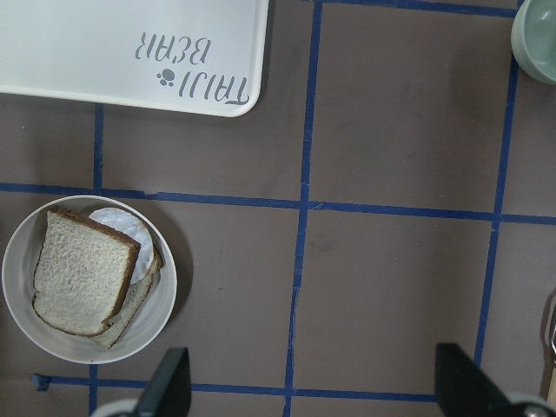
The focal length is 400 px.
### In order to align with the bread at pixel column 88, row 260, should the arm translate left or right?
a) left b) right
a

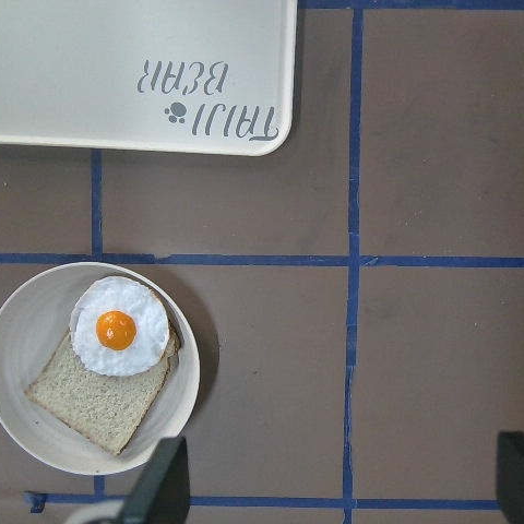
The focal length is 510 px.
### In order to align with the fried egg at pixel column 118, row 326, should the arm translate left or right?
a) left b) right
a

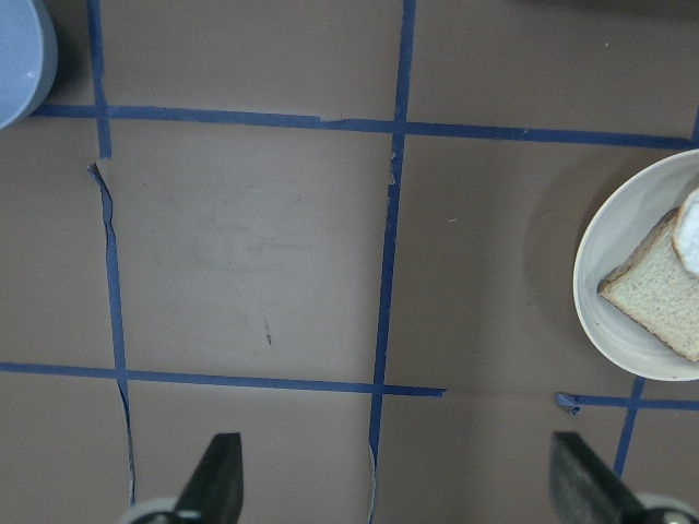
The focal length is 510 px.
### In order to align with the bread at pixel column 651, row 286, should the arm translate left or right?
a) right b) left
a

